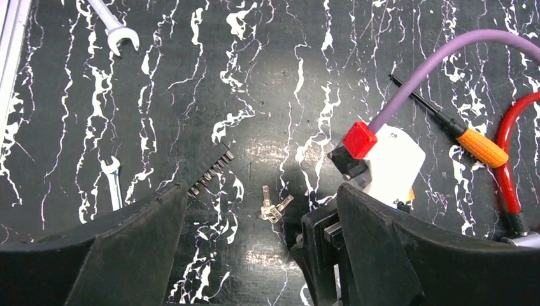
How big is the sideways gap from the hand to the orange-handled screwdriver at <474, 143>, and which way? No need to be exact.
Right 11 inches

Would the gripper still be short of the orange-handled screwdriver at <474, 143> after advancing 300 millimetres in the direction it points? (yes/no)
No

